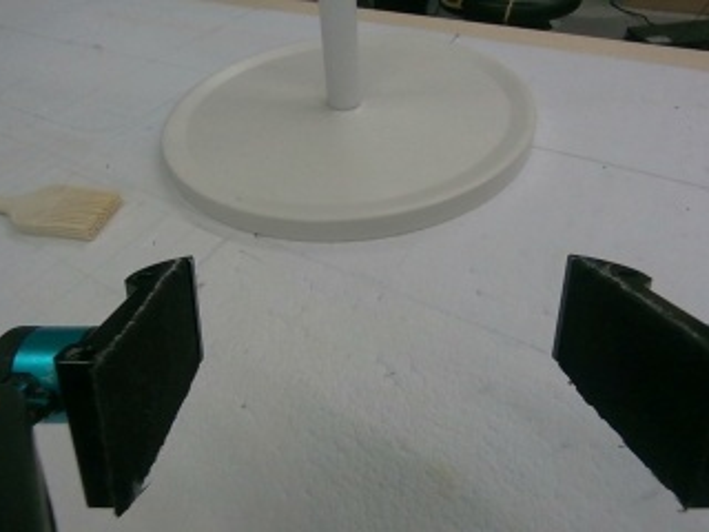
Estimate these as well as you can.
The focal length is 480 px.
Q1. How far does the surface at (x=563, y=65) lie from the point of view of this shot in m?
A1. roughly 0.318 m

Q2. Next: the surface at (x=238, y=105) or the brush at (x=34, y=207), which is closer to the camera?
A2. the brush at (x=34, y=207)

Q3. Give the depth of the surface at (x=603, y=171) relative to the camera. (in m)
A3. roughly 0.232 m

Q4. Which of the surface at (x=672, y=36) or the surface at (x=220, y=353) is the shorter distance from the camera?
A4. the surface at (x=220, y=353)

Q5. depth from camera for the surface at (x=189, y=149)
(in m)
A5. roughly 0.248 m

Q6. Depth estimate for the surface at (x=98, y=287), please. (in m)
A6. roughly 0.195 m

